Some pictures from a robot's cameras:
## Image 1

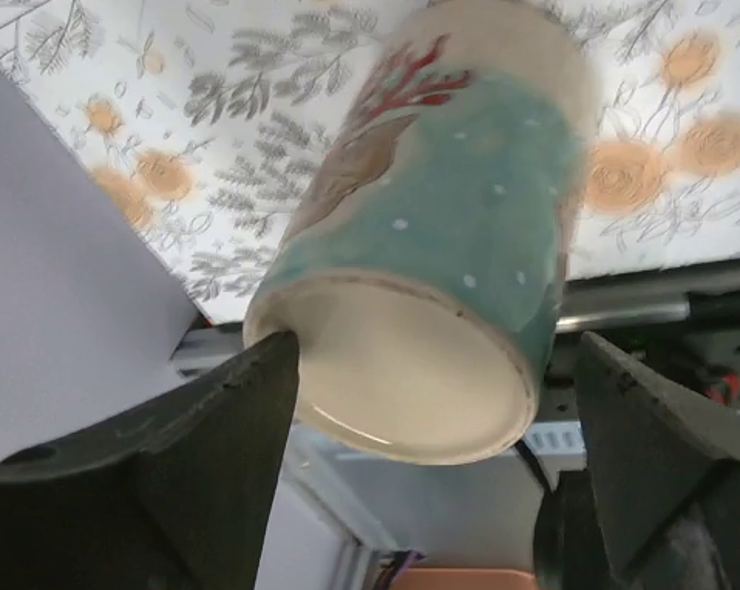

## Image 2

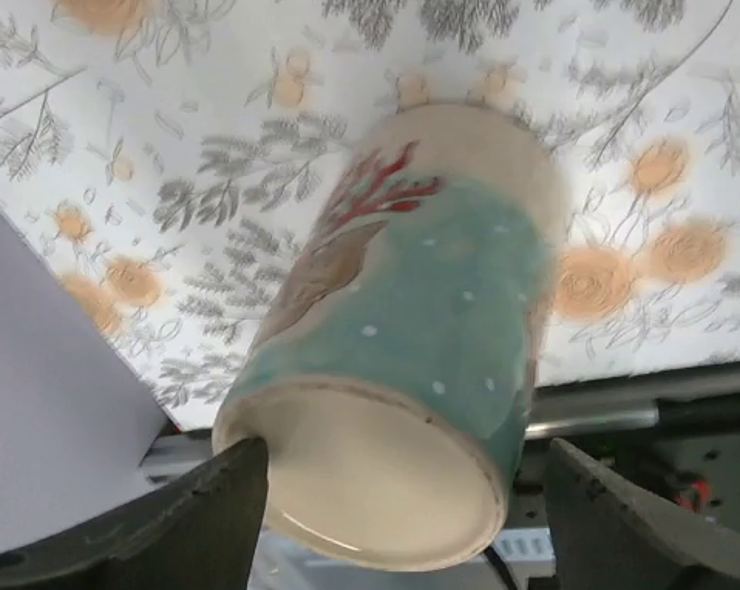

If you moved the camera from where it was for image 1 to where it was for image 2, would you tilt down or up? Up.
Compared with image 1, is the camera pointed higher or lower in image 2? Higher.
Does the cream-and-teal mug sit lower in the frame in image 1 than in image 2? No.
